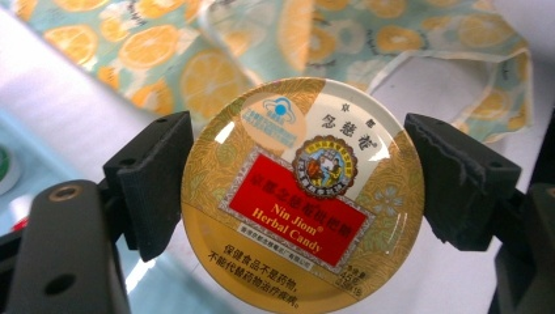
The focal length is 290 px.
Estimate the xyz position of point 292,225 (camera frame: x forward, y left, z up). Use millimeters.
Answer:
(74, -4, -18)

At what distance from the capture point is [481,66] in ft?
0.993

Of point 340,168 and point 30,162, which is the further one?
point 30,162

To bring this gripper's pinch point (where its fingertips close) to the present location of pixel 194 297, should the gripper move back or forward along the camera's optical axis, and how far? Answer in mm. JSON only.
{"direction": "forward", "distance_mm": 87}

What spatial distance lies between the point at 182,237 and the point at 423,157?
180 millimetres

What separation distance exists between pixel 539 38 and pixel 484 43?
12.0 cm

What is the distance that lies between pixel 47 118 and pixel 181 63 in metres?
0.125

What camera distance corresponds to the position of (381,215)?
0.075 metres

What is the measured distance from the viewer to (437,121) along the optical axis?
9.5 cm

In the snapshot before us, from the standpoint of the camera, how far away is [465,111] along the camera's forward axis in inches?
11.00

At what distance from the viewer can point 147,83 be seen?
0.240 m

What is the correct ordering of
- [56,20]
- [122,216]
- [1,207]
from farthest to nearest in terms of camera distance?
[56,20] > [1,207] > [122,216]

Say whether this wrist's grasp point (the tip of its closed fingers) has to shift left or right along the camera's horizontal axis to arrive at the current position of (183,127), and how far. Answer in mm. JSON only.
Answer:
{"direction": "left", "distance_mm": 35}

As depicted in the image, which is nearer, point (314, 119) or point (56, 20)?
point (314, 119)

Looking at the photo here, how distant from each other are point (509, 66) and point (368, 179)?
296 mm

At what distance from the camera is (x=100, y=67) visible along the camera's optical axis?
0.244 metres

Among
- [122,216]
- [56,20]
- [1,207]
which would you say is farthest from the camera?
[56,20]

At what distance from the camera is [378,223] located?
0.075m

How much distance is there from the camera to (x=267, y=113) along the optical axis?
73 millimetres

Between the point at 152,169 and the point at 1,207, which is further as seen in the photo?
the point at 1,207

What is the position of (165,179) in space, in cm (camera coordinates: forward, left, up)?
(7.9, 3.1, -0.6)

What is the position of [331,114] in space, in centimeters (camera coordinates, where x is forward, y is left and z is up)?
(7.3, -1.4, 1.1)

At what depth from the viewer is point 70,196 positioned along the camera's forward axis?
6.6 centimetres

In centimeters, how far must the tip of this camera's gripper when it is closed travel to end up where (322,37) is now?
22.4

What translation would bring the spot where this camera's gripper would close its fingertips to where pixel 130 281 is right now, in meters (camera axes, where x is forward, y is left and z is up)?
(0.085, 0.105, -0.090)

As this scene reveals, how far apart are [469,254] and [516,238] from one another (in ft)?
0.682

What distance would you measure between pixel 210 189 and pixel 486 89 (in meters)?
0.329
